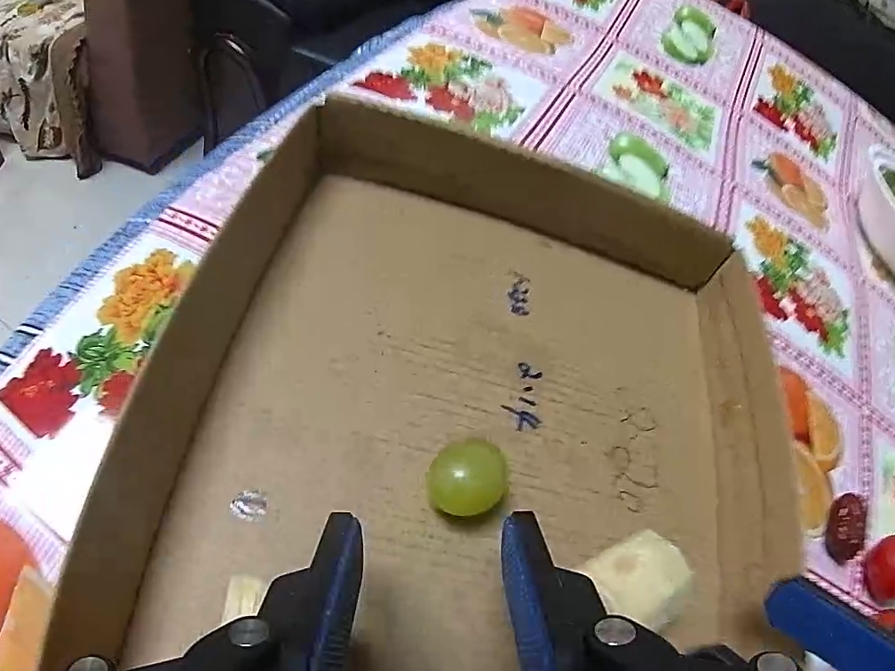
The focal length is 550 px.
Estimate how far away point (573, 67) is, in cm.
33.7
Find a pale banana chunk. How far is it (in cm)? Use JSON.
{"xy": [640, 587], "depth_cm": 13.7}
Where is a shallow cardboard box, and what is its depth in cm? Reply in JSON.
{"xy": [747, 374], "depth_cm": 20.0}
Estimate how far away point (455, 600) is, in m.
0.152
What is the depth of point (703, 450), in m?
0.201
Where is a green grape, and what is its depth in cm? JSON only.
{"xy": [467, 477], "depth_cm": 15.3}
